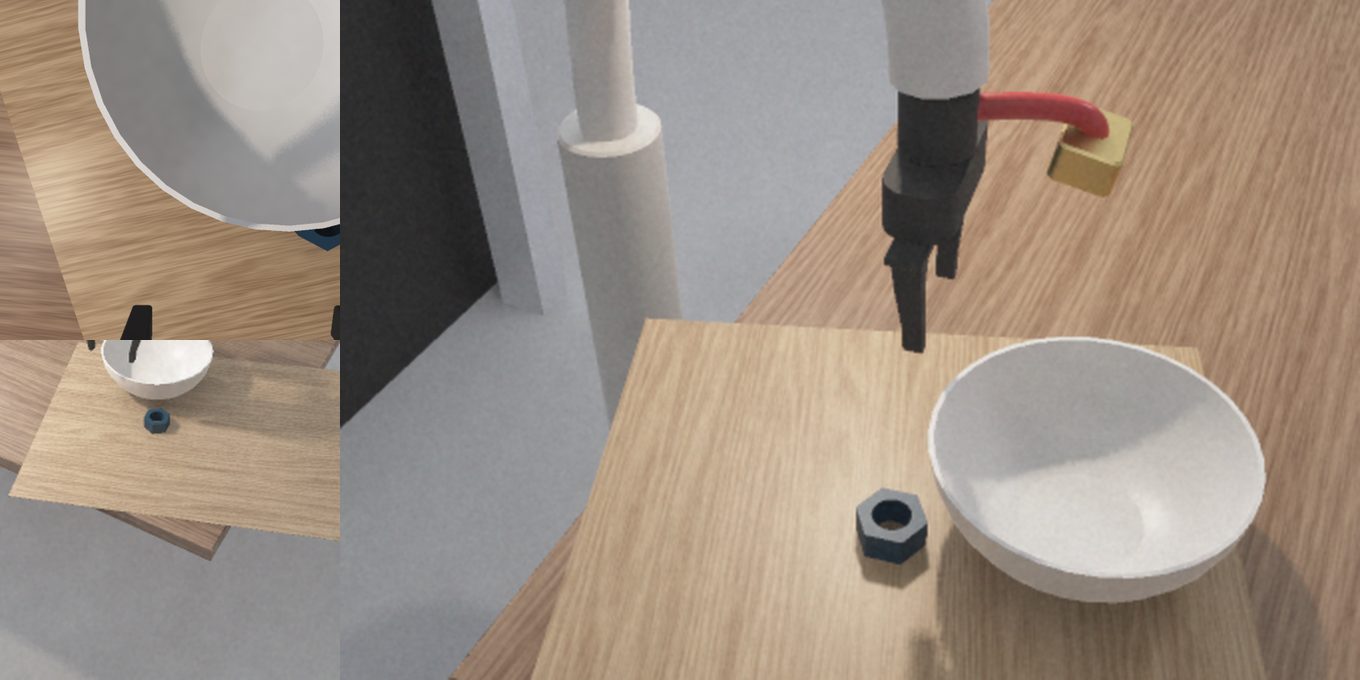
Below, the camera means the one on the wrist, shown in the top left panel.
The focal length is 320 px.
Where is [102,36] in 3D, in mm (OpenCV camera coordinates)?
(-33, -65, 156)

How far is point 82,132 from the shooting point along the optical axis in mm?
218

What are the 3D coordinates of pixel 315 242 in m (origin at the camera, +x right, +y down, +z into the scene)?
(0.095, 0.047, 0.207)

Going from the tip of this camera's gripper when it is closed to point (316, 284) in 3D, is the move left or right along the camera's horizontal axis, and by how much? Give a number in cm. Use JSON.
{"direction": "right", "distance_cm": 8.4}

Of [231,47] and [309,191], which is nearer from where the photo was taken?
[309,191]

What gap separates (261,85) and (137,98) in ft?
0.27

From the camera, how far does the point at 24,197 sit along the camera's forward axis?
9.03 inches

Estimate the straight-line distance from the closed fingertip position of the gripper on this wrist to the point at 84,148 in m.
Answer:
0.15

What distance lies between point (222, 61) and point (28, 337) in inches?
9.86

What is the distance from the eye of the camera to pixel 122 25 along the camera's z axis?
16.9 centimetres

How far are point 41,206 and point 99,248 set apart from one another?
0.05 m

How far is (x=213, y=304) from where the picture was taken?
9.48 inches

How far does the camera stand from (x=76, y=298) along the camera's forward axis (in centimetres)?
24.3

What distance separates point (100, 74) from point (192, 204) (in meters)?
0.07

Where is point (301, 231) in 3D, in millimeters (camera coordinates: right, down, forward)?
(85, 40, 206)

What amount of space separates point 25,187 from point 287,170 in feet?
0.58

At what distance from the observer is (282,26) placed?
0.20 m

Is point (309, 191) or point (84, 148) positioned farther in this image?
point (84, 148)

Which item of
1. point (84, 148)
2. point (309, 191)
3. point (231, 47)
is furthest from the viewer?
point (84, 148)

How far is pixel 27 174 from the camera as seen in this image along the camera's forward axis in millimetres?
226

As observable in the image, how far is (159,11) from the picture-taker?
7.31 inches

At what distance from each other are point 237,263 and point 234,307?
1.42 inches

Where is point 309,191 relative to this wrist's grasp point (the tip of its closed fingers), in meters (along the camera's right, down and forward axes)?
(0.053, -0.040, 0.068)

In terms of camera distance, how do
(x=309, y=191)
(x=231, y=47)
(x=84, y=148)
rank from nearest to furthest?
(x=309, y=191), (x=231, y=47), (x=84, y=148)

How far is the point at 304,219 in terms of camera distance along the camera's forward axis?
0.16 meters
